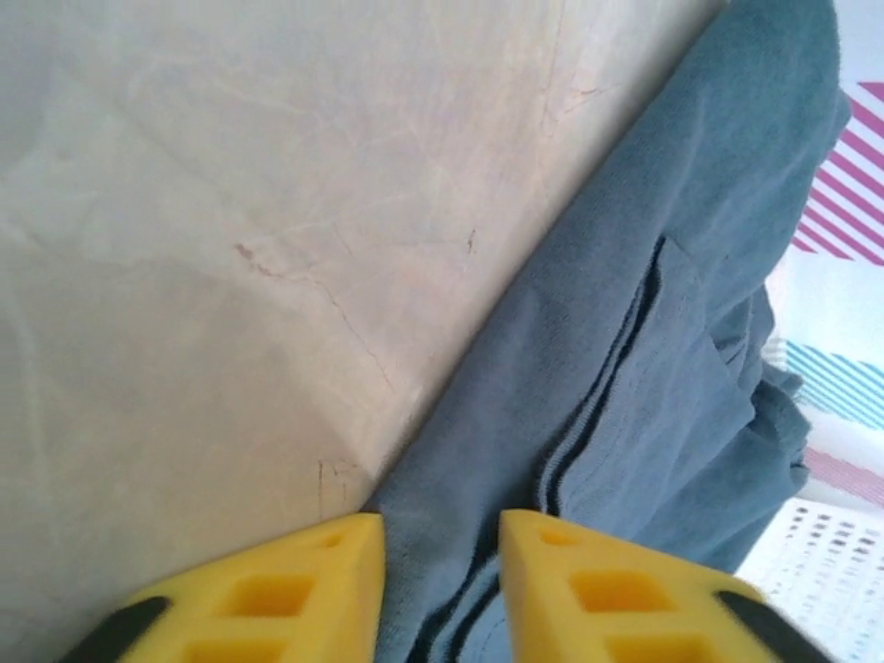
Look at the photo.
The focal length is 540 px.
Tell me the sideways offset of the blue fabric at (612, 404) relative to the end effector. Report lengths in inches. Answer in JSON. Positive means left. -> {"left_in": -1.5}
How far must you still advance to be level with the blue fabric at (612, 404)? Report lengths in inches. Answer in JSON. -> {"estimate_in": 1.2}
